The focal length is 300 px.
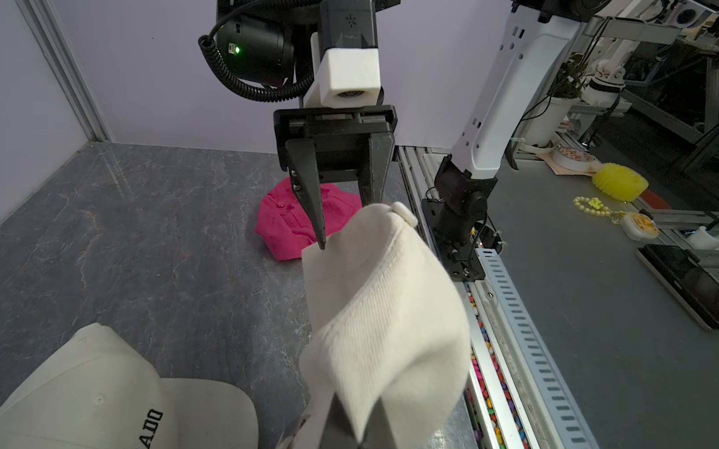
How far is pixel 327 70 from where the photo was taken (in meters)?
0.155

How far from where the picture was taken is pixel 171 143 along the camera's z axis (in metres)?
0.690

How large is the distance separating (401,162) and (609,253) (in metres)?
0.460

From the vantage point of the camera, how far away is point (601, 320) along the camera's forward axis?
483 millimetres

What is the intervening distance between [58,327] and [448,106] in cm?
81.9

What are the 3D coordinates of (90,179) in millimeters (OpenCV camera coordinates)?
(-522, -81, 559)

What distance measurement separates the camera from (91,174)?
57.1 centimetres

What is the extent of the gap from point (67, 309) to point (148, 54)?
18.77 inches

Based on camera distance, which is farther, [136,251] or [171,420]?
[136,251]

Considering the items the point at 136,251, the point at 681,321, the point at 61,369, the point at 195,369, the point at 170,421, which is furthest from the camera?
the point at 681,321

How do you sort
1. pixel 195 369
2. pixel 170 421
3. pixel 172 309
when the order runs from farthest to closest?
pixel 172 309, pixel 195 369, pixel 170 421

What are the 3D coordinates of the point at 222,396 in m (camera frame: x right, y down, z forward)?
(-0.158, 0.186, 0.332)

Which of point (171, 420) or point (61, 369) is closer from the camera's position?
point (61, 369)

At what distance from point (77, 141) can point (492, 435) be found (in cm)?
92.5

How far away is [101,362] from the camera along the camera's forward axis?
0.250 meters

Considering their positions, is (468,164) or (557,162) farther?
(557,162)

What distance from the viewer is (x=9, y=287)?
38.7 cm

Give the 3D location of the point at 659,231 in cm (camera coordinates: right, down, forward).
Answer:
(62.9, 1.4, 65.2)

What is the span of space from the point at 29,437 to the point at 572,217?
0.859 m

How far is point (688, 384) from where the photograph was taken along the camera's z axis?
0.426 meters

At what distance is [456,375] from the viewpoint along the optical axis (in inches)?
3.49

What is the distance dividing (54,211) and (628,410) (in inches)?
35.84

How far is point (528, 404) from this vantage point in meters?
0.376
